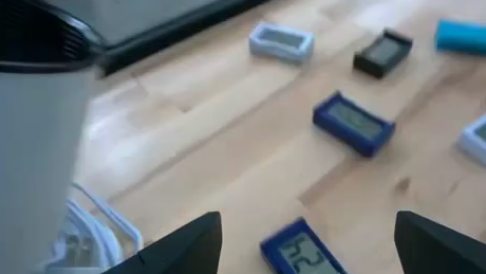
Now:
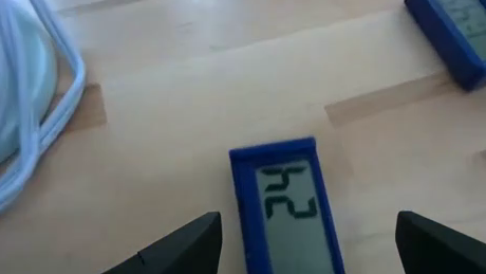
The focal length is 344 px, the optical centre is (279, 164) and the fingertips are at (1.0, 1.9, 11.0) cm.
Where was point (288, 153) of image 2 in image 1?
[292, 231]
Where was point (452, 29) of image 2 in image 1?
[346, 128]
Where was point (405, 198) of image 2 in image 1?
[367, 230]
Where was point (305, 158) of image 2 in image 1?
[302, 230]
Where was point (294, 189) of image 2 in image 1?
[305, 251]
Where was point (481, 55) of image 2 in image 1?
[368, 136]
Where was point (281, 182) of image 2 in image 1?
[295, 250]
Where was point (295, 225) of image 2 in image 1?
[315, 270]
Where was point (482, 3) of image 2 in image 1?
[353, 108]
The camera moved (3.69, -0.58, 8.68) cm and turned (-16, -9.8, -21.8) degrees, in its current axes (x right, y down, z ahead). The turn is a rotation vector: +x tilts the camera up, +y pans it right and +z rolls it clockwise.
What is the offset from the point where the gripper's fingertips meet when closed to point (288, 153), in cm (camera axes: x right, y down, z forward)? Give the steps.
Match in image 1: (292, 231)
Lens distortion: small
With the camera's turn undone = (292, 231) rotated by (16, 9.8, 21.8) degrees = (342, 148)
Parallax in x = 342 − 288 = 54 px
Pixels from centre = 342 − 279 = 63 px
Depth = (focal length × move right − pixels from centre × move ahead) / parallax = (344 × 3.69 − 63 × 8.68) / 54 = (1269.36 − 546.84) / 54 = 722.52 / 54 = 13.4 cm
Right of the camera = (x − centre x) × depth / focal length = (288 − 279) × 13.4 / 344 = 0.4 cm
Down from the camera = (y − centre y) × depth / focal length = (153 − 164) × 13.4 / 344 = -0.4 cm
Offset = (right, down, depth) − fingertips = (0.4, -0.4, 13.4) − (1.0, 1.9, 11.0) = (-0.6, -2.3, 2.4) cm
Would the fingertips close on that exact spot? no
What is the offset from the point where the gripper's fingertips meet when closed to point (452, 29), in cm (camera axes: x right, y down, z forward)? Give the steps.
Match in image 1: (346, 128)
Lens distortion: small
With the camera's turn undone = (346, 128) rotated by (16, 9.8, 21.8) degrees = (444, 67)
Parallax in y = 67 − 29 = 38 px
Pixels from centre = 67 − 164 = -97 px
Depth = (focal length × move down − pixels from centre × move ahead) / parallax = (344 × (-0.58) − (-97) × 8.68) / 38 = (-199.52 − (-841.96)) / 38 = 642.44 / 38 = 16.9 cm
Right of the camera = (x − centre x) × depth / focal length = (452 − 279) × 16.9 / 344 = 8.5 cm
Down from the camera = (y − centre y) × depth / focal length = (29 − 164) × 16.9 / 344 = -6.6 cm
Offset = (right, down, depth) − fingertips = (8.5, -6.6, 16.9) − (1.0, 1.9, 11.0) = (7.5, -8.5, 5.9) cm
Would the fingertips close on that exact spot? no
